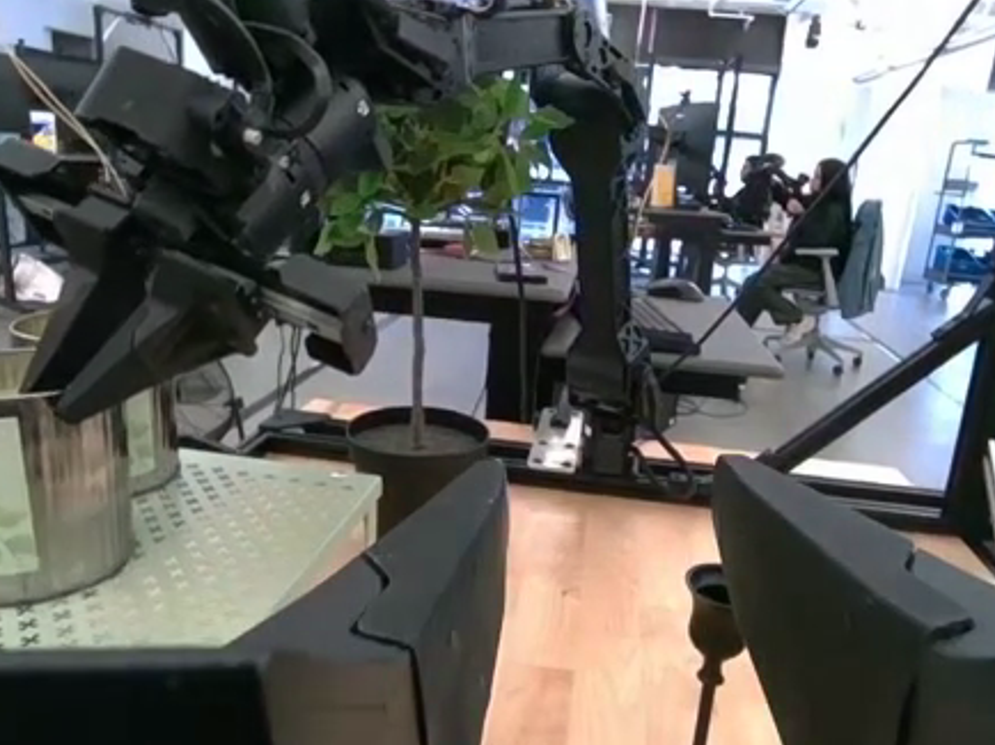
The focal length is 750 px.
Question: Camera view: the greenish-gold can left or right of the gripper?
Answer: left

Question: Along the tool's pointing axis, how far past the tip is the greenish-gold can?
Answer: 16.6 cm

